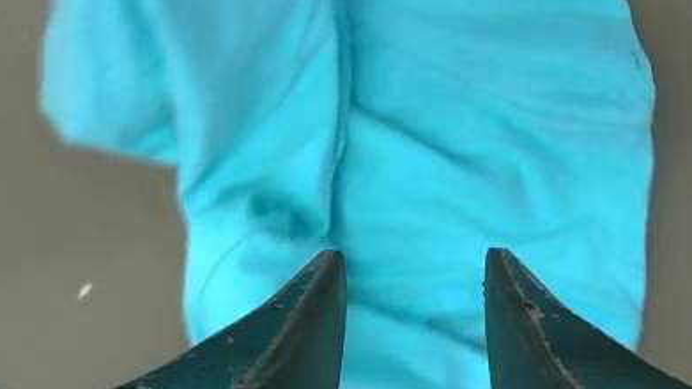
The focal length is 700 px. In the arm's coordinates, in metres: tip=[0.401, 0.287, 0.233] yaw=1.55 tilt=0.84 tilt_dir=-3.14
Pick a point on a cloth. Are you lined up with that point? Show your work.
Cloth: pixel (374, 69)
Where the gripper would land if it went straight down: (427, 197)
Offset right in the picture ≈ -0.028 m
Offset up in the picture ≈ 0.064 m
Picture right, in the arm's axes = (cos(yaw), sin(yaw)) = (cos(1.55), sin(1.55)) = (0.021, 1.000)
Picture up, in the arm's axes = (-sin(yaw), cos(yaw)) = (-1.000, 0.021)
Move = offset right × picture right + offset up × picture up = -0.028 × (0.021, 1.000) + 0.064 × (-1.000, 0.021) = (-0.065, -0.027) m
Target = tip + move = (0.401, 0.287) + (-0.065, -0.027) = (0.336, 0.260) m
Distance to move = √((-0.065)² + (-0.027)²) = 0.070 m
Lined up (within 0.02 m)? 0.070 ≥ 0.02, so no
